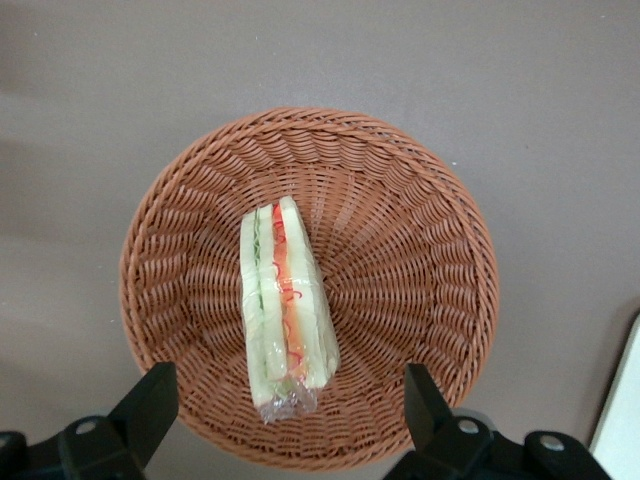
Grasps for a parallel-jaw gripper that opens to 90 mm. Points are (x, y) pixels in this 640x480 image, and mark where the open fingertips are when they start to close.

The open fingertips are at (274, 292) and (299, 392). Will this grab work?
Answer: No

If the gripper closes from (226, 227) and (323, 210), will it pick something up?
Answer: No

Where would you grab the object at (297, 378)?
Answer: [[239, 363], [336, 323]]

